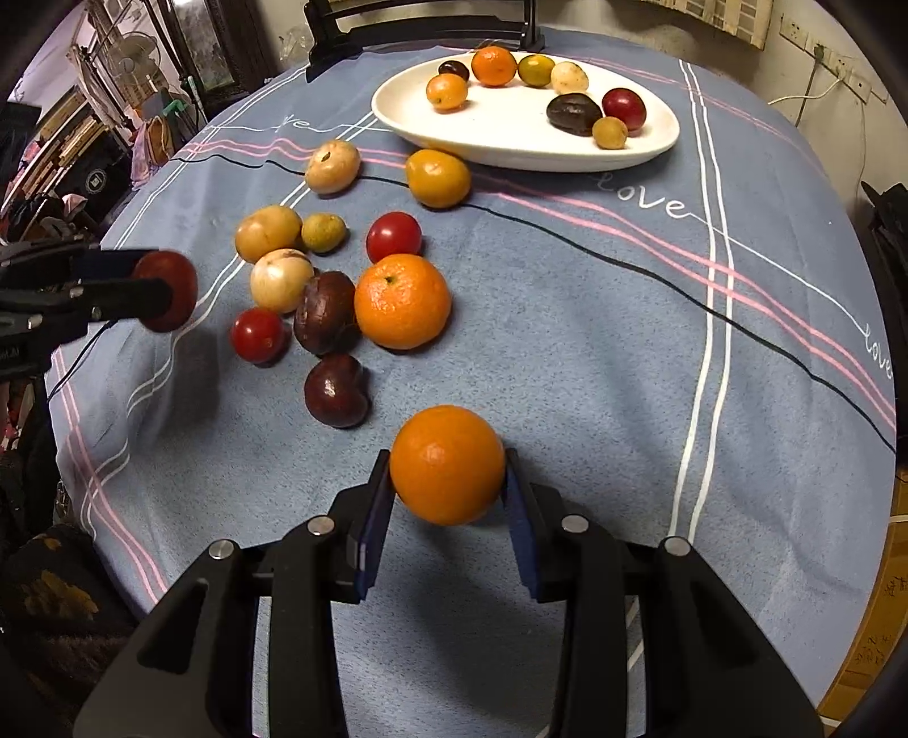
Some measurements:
For the white oval plate near (503, 126) to get to the cloth near (663, 416), it must be dragged across the image to the right.
Considering only the image's vertical axis, the way the large orange near (446, 452) lies from the white oval plate near (503, 126) is down.
Pushing the large orange near (446, 452) to the white oval plate near (503, 126) moves it, in depth from the camera, farther
